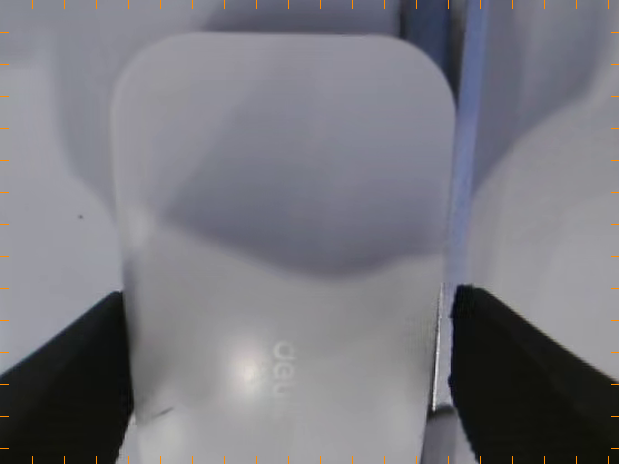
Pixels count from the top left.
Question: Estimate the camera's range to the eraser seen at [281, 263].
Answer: 10.0 cm

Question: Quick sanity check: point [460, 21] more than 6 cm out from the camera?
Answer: Yes

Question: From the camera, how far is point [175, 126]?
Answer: 9.2 cm

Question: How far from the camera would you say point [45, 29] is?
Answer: 11.5 cm

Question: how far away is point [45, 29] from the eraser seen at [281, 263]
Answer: 7.3 cm

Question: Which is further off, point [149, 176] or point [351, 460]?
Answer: Point [351, 460]

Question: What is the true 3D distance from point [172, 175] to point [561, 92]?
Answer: 9.5 cm

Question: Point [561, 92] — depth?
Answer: 13.2 cm

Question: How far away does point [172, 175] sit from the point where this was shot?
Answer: 9.4 cm

